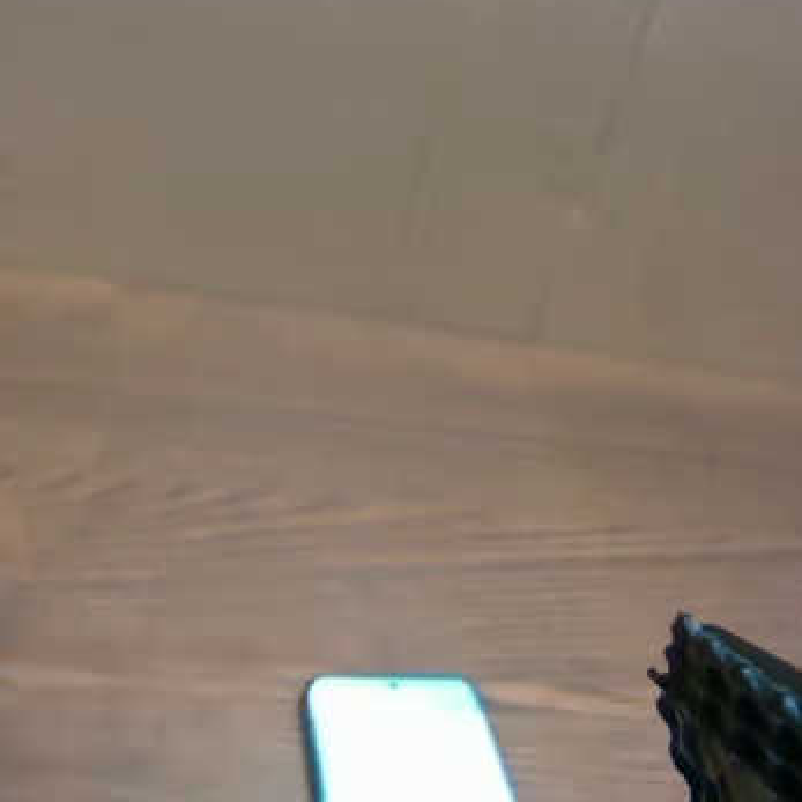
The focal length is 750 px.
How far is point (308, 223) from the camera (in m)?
0.610
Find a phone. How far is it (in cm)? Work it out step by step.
Location: (403, 747)
Edge pixels: (308, 738), (493, 738)
Span in the image = 493 - 308 = 185 px
Actual span ≈ 7.6 cm
Depth = focal length × actual span / span in the image = 750 × 7.6 / 185 = 30.8 cm
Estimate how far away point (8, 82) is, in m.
0.535
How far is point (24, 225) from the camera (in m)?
0.588
